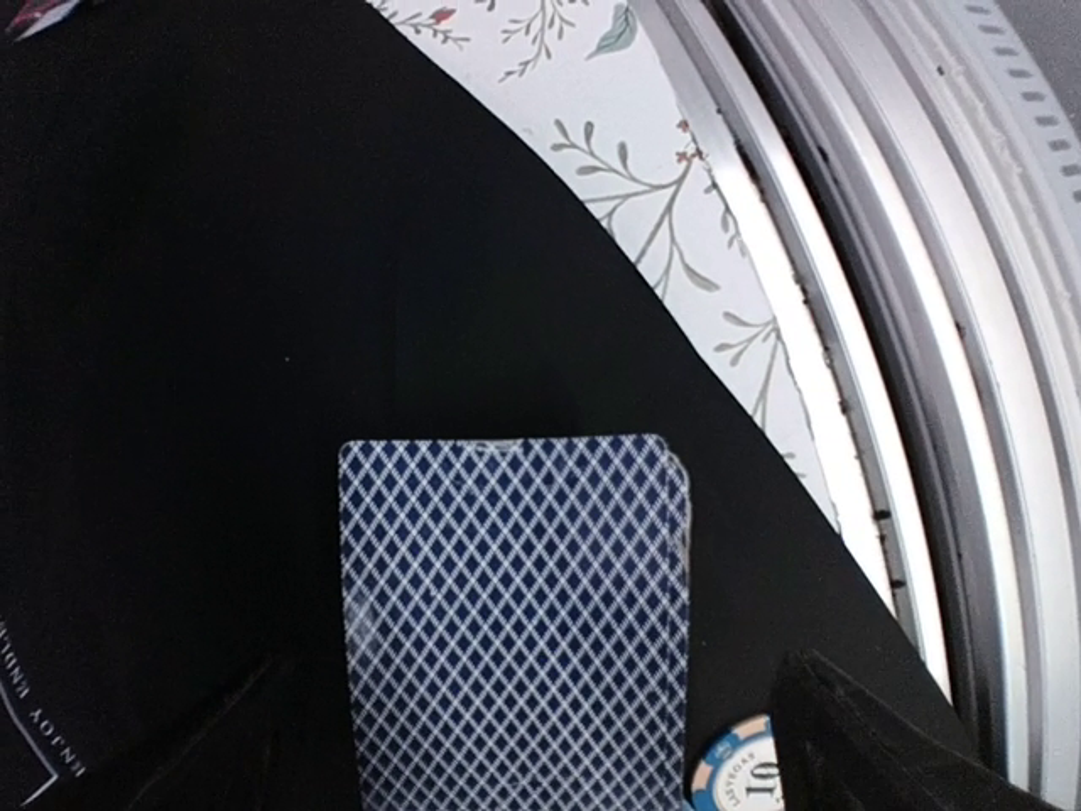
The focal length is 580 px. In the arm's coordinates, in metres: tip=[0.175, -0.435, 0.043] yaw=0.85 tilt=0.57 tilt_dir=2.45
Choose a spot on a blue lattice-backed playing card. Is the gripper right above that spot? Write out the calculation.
Blue lattice-backed playing card: at (516, 570)
Going straight down, the gripper lands at: (541, 634)
Offset right in the picture ≈ -0.004 m
Offset up in the picture ≈ 0.023 m
Picture right, in the arm's axes = (cos(yaw), sin(yaw)) = (cos(0.85), sin(0.85)) = (0.660, 0.751)
Picture up, in the arm's axes = (-sin(yaw), cos(yaw)) = (-0.751, 0.660)
Move = offset right · picture right + offset up · picture up = -0.004 · (0.660, 0.751) + 0.023 · (-0.751, 0.660) = (-0.020, 0.012) m
New position = tip + move = (0.175, -0.435) + (-0.020, 0.012) = (0.155, -0.423) m
Distance to move = √((-0.020)² + 0.012²) = 0.023 m
Lined up (within 0.02 m)? 0.023 ≥ 0.02, so no
